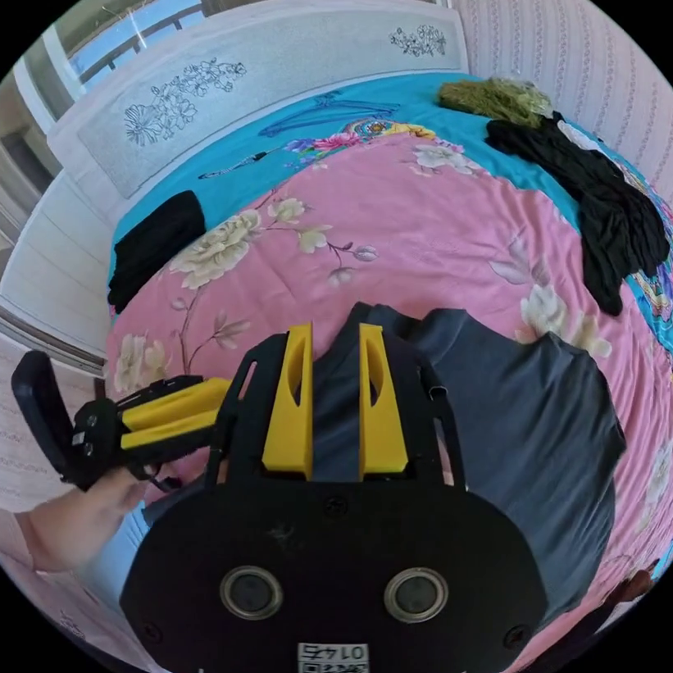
How far from the camera would you say the pink quilt near 401,236 is? Roughly is fine. Don't use digits. Answer "None" if you can't see it.
Twenty-five centimetres.
Estimate the distance that separates the gray shirt near 507,408 and pixel 257,152. Roughly is fine. Don't use digits. Answer "None" if you can't see it.
Sixty-nine centimetres.
